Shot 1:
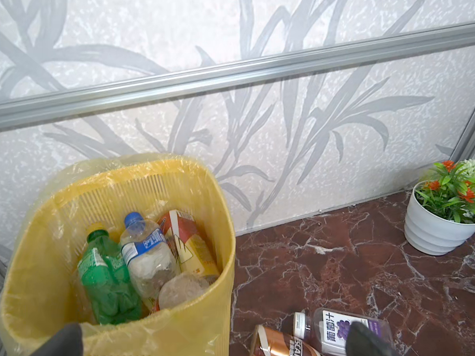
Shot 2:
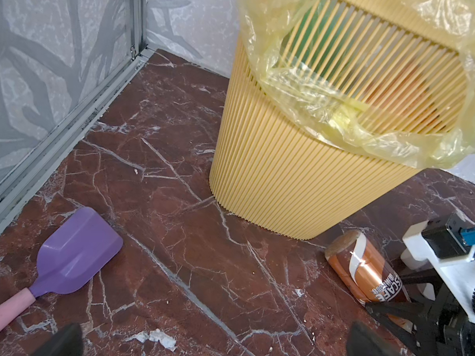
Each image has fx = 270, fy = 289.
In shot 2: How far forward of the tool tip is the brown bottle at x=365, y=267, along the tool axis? Close to 20.3 centimeters.
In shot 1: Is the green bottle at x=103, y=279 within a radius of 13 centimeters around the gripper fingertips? No.
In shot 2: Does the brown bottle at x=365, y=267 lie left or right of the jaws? Pretty sure it's right.
